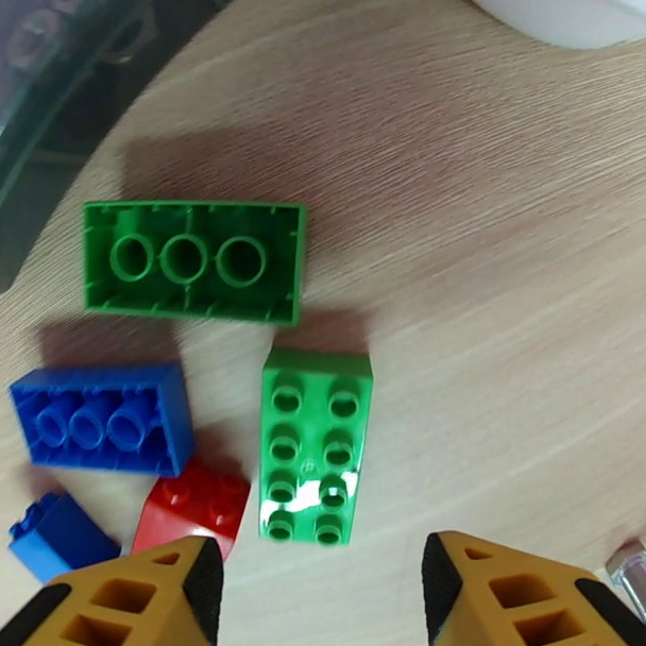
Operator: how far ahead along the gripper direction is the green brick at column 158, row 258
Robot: 58 millimetres.
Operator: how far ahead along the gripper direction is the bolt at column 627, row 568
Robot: 25 millimetres.
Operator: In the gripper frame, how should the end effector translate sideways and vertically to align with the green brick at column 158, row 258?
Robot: 46 millimetres left, 49 millimetres up.
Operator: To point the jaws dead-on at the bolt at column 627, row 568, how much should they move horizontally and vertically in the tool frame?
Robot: 153 millimetres right, 88 millimetres down.
